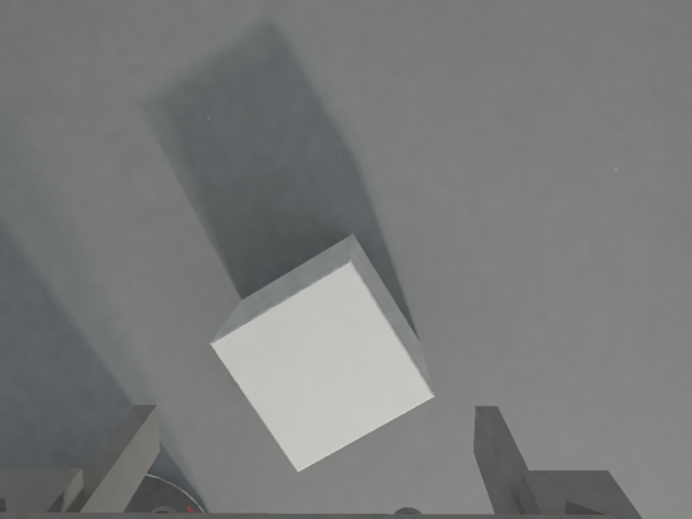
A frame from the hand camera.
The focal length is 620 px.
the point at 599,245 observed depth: 23.9 cm.
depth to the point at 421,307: 24.6 cm.
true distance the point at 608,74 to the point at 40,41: 20.9 cm.
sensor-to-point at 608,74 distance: 22.7 cm.
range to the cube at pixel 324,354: 19.6 cm.
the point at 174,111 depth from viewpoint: 23.4 cm.
